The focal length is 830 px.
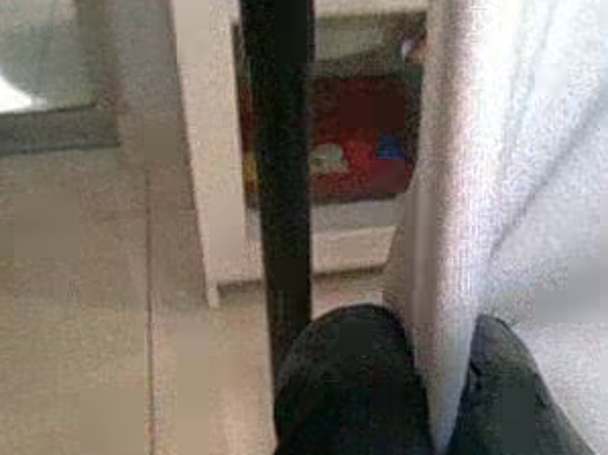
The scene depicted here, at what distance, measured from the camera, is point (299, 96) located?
0.334 m

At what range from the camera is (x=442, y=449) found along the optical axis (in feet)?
0.236

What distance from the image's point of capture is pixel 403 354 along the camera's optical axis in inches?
2.81

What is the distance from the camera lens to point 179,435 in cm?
94.1

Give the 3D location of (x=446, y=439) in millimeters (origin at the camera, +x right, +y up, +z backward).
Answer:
(13, -19, -72)

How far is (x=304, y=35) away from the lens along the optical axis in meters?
0.320

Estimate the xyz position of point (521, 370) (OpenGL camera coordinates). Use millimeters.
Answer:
(19, -13, -70)

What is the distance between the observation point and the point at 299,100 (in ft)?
1.098

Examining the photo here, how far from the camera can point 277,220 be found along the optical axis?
367 millimetres

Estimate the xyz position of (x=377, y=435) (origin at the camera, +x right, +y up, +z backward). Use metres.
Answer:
(0.006, -0.017, -0.065)

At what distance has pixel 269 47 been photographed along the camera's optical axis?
32.1 cm

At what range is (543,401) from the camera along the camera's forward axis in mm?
69
